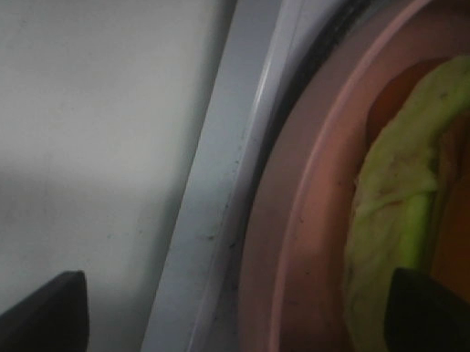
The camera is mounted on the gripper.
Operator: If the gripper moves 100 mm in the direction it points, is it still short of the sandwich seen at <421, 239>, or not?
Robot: nope
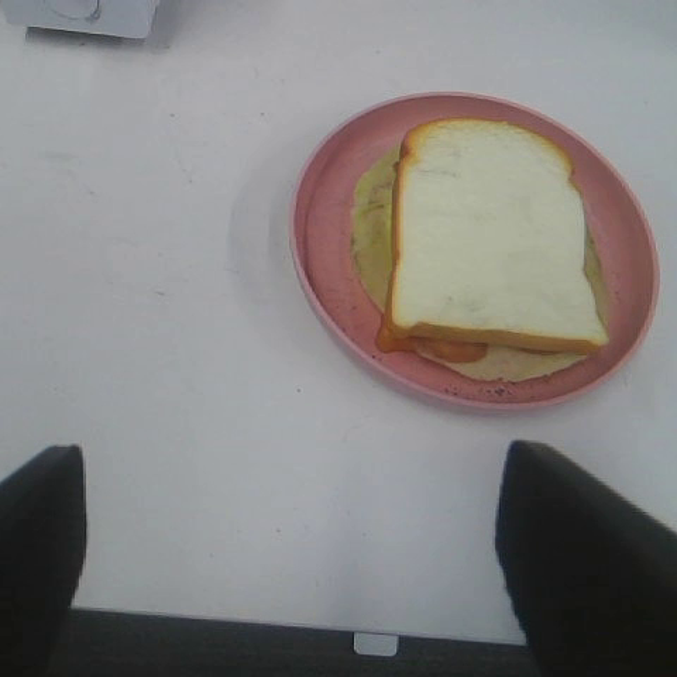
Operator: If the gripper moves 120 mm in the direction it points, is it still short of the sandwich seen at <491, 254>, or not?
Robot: yep
